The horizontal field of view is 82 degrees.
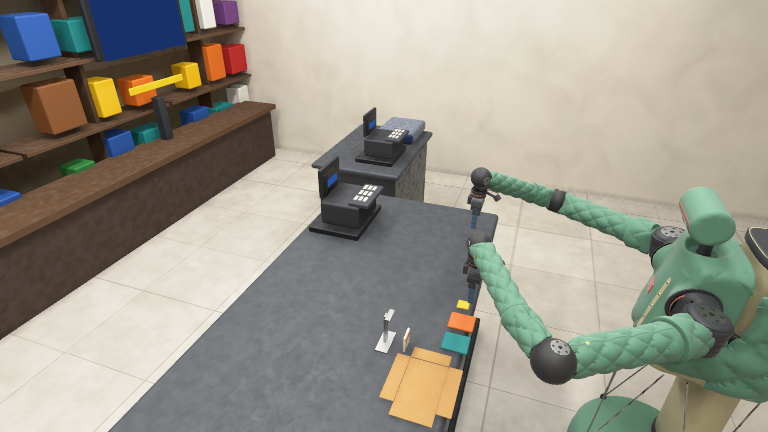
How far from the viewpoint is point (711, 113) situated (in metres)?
3.80

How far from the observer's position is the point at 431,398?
4.775 ft

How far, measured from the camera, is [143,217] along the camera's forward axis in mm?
3590

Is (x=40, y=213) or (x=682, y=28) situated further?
(x=682, y=28)

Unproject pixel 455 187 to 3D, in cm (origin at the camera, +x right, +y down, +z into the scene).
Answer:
(73.7, -29.4, 458.7)

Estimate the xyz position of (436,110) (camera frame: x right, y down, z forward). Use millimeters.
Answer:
(542, -1088, 4593)

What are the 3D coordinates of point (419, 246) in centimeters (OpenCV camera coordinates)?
(17.8, 15.3, 223.6)

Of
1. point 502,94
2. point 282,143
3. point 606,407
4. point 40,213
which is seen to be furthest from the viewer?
point 282,143

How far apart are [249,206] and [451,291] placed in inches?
109.68

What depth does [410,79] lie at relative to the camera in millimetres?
4531

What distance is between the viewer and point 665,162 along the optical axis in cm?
410.0

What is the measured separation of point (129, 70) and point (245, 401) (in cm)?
433.0

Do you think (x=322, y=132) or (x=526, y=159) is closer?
(x=526, y=159)

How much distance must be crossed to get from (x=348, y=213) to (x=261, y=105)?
127.04 inches

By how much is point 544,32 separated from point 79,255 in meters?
4.11

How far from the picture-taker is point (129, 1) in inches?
134.66

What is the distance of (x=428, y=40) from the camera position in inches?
169.03

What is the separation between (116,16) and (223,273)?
2.09 meters

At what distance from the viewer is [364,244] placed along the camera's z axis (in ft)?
7.37

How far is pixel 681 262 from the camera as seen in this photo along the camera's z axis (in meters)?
1.47

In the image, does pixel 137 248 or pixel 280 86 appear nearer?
pixel 137 248

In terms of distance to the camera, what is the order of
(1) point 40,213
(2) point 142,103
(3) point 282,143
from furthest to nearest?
(3) point 282,143
(2) point 142,103
(1) point 40,213

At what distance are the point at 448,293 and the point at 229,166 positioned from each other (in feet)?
10.79
